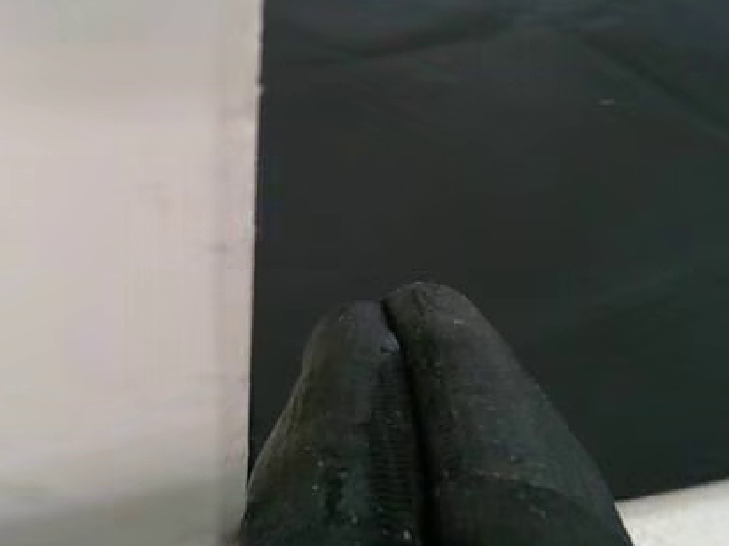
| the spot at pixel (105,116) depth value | 6cm |
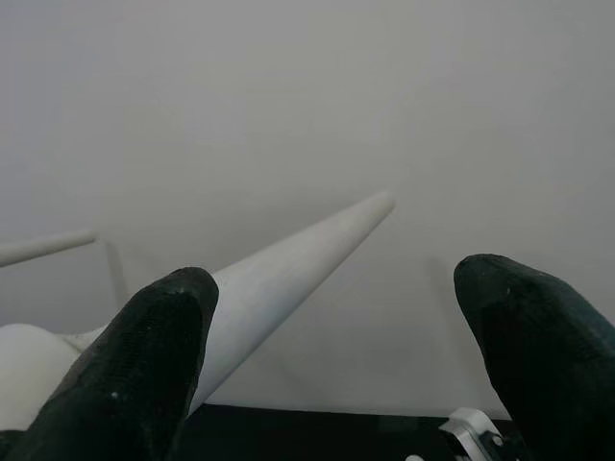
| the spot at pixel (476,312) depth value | 9cm |
